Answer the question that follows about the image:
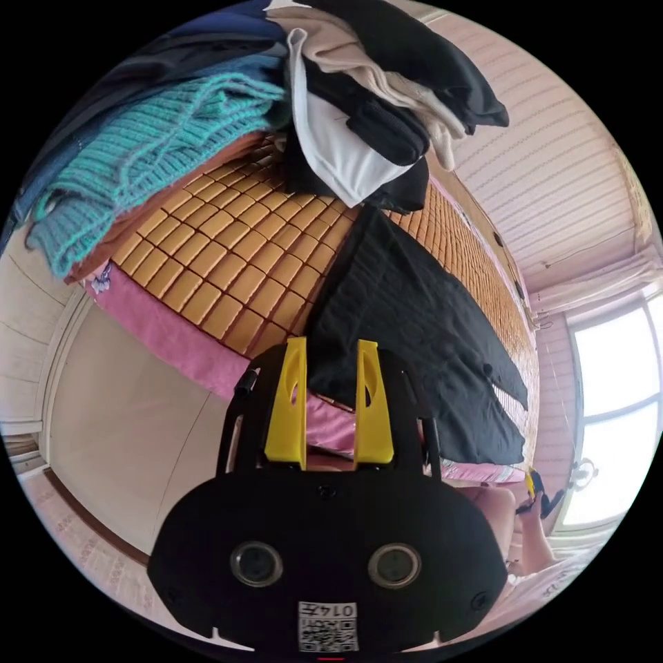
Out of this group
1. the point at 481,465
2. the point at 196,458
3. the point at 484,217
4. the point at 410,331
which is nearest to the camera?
the point at 410,331

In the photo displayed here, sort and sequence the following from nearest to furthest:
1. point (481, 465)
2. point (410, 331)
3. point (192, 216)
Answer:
1. point (192, 216)
2. point (410, 331)
3. point (481, 465)

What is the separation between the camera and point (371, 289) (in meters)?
0.260

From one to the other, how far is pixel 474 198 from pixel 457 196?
871 mm

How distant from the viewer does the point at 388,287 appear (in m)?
0.277

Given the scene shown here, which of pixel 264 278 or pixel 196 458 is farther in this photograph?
pixel 196 458

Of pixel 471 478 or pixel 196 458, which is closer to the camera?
pixel 471 478

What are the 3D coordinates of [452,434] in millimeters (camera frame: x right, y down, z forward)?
(209, 169, 283)

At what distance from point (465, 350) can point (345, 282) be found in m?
0.276

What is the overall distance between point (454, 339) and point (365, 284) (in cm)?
21.0

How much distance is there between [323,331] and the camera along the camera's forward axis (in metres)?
0.212

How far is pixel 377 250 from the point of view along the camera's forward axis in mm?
285

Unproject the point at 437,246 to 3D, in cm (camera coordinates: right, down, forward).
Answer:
(26.0, -23.1, 41.8)

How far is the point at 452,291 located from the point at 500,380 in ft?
1.196

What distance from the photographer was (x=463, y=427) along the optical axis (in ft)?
0.950

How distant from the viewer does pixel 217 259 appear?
176 mm

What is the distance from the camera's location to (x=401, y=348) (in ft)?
0.858

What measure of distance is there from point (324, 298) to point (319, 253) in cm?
6.4

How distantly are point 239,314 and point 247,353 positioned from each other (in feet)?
0.130

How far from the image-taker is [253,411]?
73 mm

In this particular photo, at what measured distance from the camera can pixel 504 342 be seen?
577 mm

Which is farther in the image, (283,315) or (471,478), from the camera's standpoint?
(471,478)

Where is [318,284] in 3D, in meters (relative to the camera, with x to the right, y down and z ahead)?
(-0.019, -0.064, 0.227)
